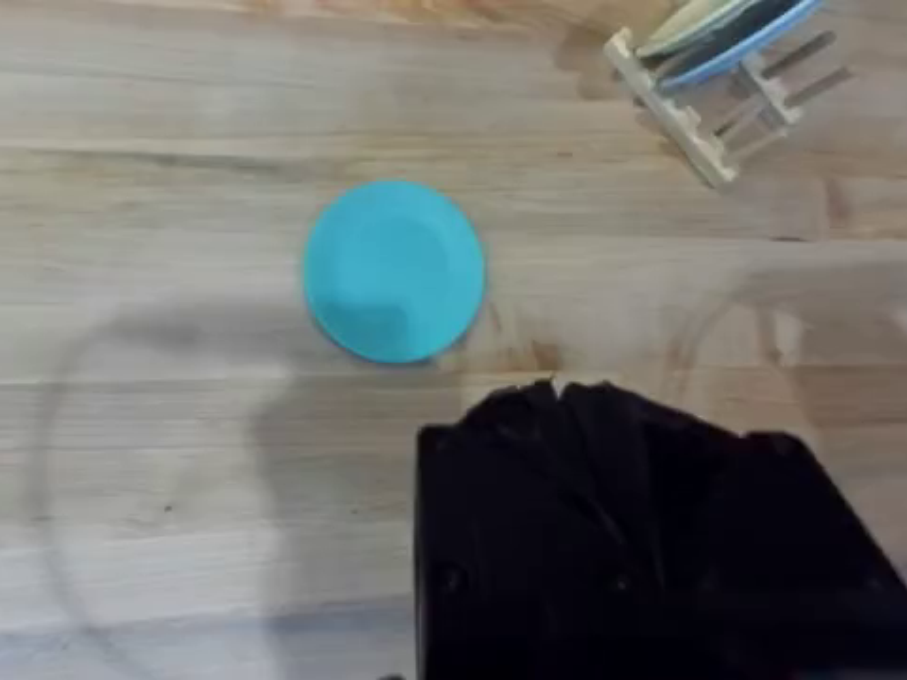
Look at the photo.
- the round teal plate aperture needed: 11.7 centimeters
